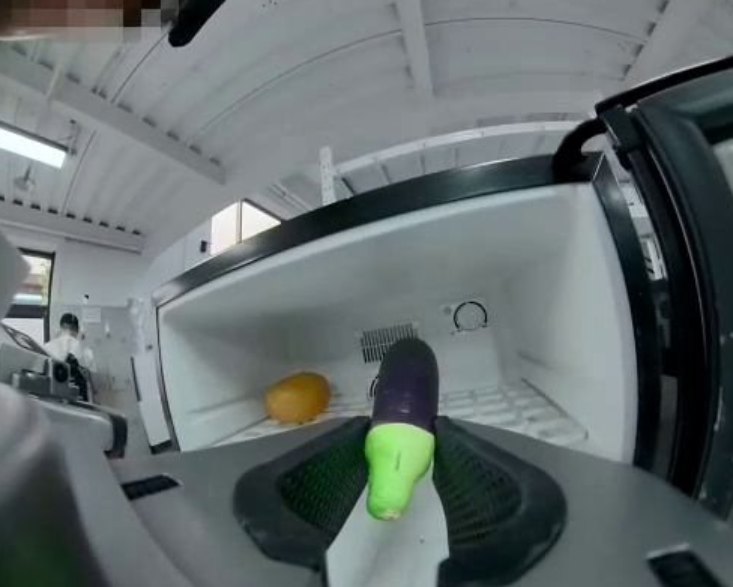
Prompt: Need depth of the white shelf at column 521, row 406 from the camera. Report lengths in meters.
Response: 0.173

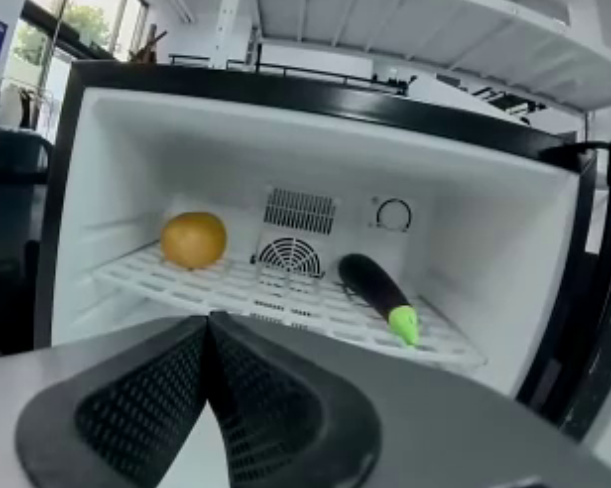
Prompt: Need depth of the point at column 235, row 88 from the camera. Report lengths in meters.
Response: 0.166

